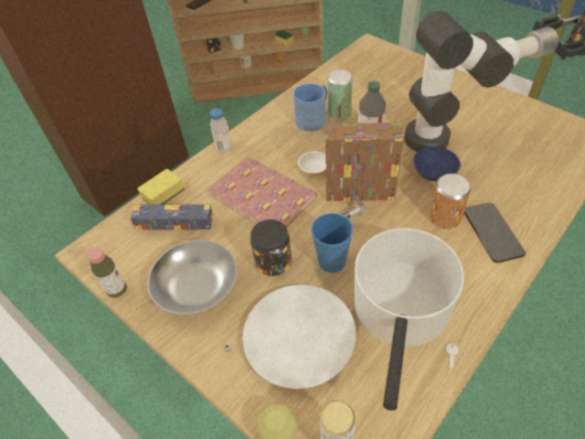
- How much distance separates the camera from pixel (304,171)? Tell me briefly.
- Maybe 48.7 inches.
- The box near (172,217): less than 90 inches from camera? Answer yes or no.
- yes
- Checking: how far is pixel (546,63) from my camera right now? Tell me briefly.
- About 83.1 inches.
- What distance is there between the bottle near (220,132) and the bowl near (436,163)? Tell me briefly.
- I get 21.7 inches.
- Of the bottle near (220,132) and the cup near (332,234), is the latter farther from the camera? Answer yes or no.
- no
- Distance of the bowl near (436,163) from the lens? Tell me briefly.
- Around 49.1 inches.
